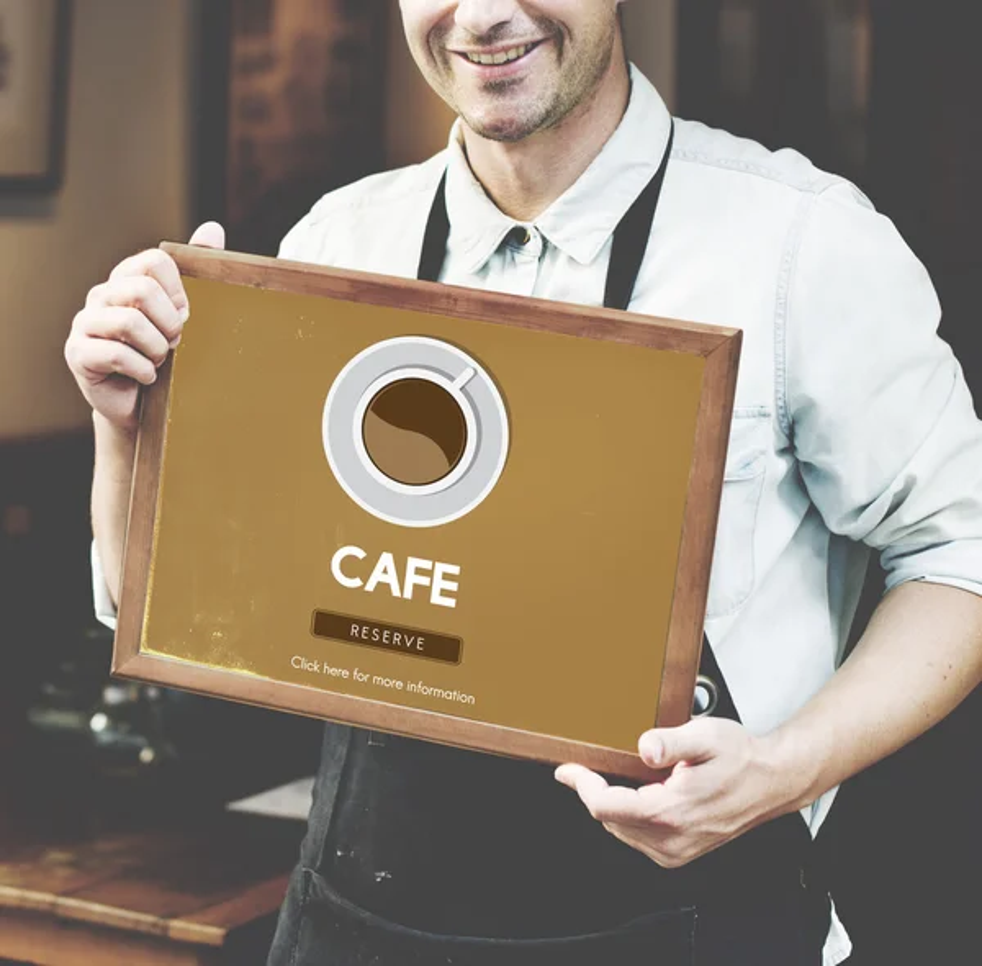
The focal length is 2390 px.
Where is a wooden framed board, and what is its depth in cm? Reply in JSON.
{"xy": [427, 510], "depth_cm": 162.8}
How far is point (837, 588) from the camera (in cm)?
179.6
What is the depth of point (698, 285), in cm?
174.5
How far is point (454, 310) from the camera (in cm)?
160.8
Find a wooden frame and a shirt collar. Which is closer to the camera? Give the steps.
Wooden frame: at (457, 308), depth ≈ 160.7 cm
Shirt collar: at (578, 202), depth ≈ 178.2 cm
Compare the depths: 160.7 < 178.2
Closer to the camera: wooden frame
